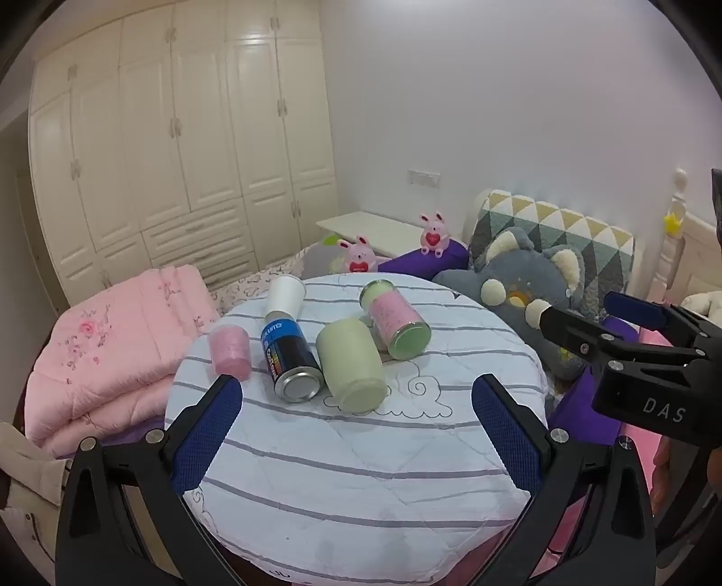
Relative to the camera, the point at (520, 336) sits at a depth of 76.9 centimeters.
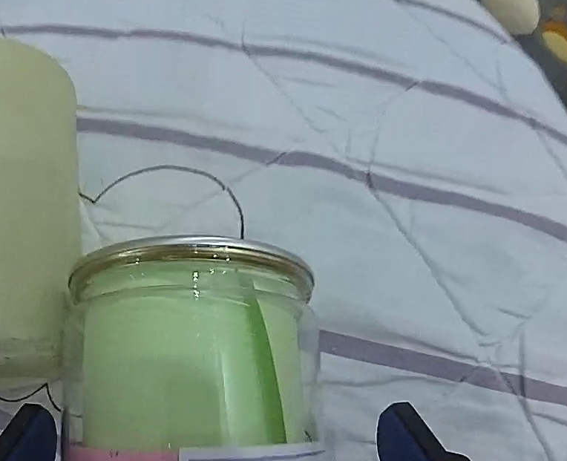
Relative to the camera, the point at (87, 358) sits at a depth of 9.1 centimeters.
